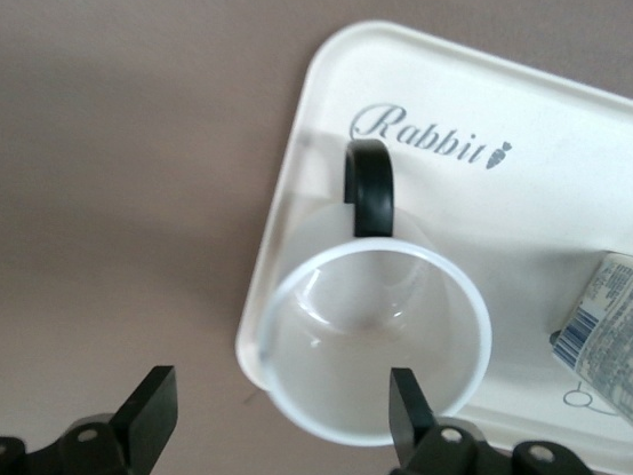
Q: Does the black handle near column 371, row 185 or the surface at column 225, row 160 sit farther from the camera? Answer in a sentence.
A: The surface at column 225, row 160 is further.
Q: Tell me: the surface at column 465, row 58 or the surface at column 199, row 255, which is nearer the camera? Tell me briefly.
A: The surface at column 465, row 58, I think.
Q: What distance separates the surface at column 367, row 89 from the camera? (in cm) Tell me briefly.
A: Roughly 23.1 centimeters from the viewpoint.
